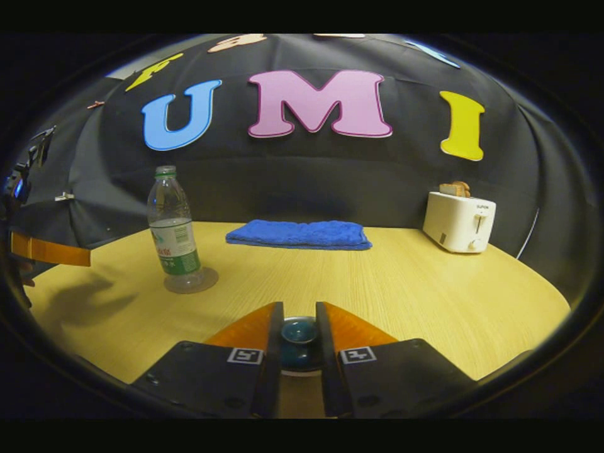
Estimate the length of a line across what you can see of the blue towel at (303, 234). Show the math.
True span ≈ 37.3 cm
Edges: (229, 233), (365, 235)
Span in pixels = √((365 − 229)² + (235 − 233)²) = 136 px
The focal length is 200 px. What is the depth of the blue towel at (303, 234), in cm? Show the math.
Depth = focal length × true span ÷ span in pixels = 200 × 37.3 ÷ 136 = 54.9 cm
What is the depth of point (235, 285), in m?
0.316
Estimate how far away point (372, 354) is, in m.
0.064
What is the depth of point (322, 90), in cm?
43.5
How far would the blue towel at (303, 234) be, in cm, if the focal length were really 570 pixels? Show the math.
Depth = focal length × true span ÷ span in pixels = 570 × 37.3 ÷ 136 = 156.3 cm
